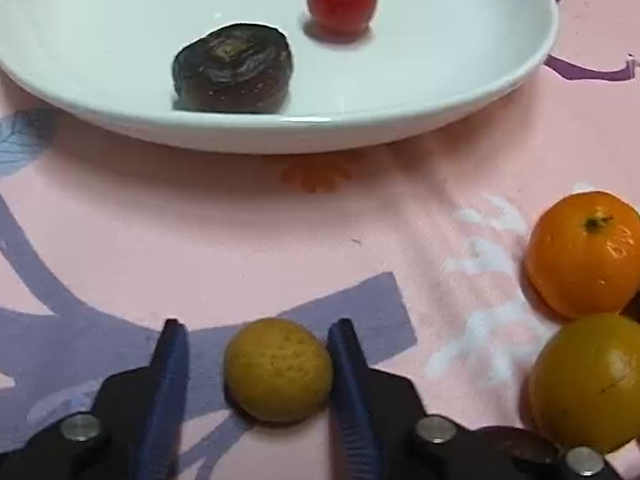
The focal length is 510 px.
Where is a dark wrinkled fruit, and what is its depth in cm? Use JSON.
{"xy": [239, 68], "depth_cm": 15.8}
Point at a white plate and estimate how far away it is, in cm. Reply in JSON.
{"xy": [92, 21], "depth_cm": 22.6}
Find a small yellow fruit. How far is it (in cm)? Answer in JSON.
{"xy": [276, 363], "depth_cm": 10.6}
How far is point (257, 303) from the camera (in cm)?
13.7
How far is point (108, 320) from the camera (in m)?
0.134
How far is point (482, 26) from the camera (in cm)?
21.0
